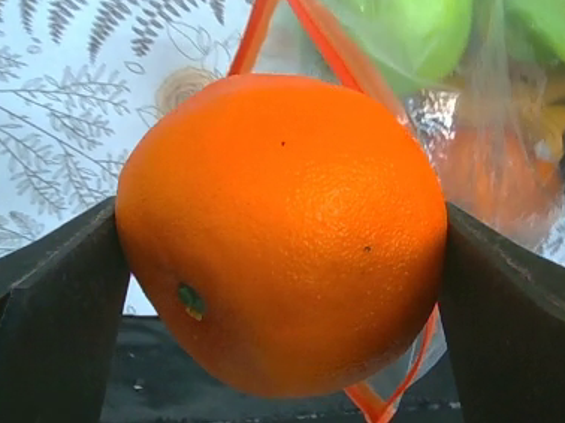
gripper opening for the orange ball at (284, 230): 72 mm
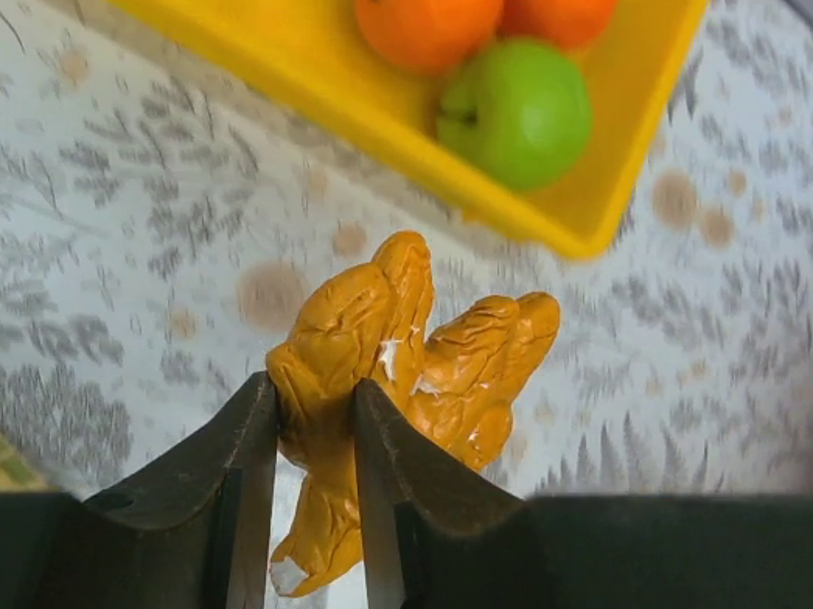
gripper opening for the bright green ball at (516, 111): 77 mm
